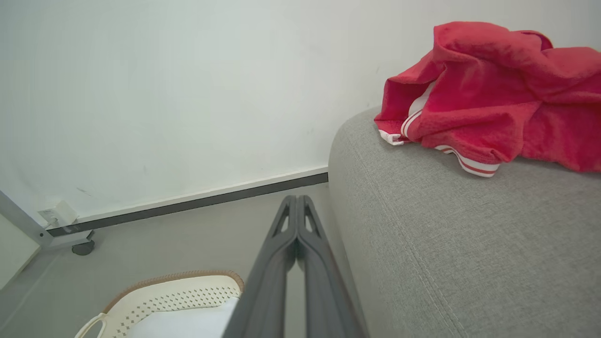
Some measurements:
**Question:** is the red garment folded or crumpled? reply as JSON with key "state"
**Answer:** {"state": "crumpled"}

**Question:** What depth would a depth sensor at the camera report for the seat at [446, 226]? A rough figure will do.
**Answer:** About 0.21m.

**Question:** Please estimate how far the spot at [483, 94] lies from the seat at [446, 226]. A rough figure will do.
**Answer:** The distance is about 0.14m.

**Question:** Relative to the camera, is the surface at [223, 107] nearer than the spot at [483, 94]? Answer yes or no.
**Answer:** no

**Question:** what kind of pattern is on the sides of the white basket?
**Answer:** rows of small holes

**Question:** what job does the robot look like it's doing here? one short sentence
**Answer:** It seems to be collecting clothes from the grey seat into the basket.

**Question:** The surface at [463, 306] is how far from the camera? A rough figure will do.
**Answer:** The camera is 0.17m from the surface at [463, 306].

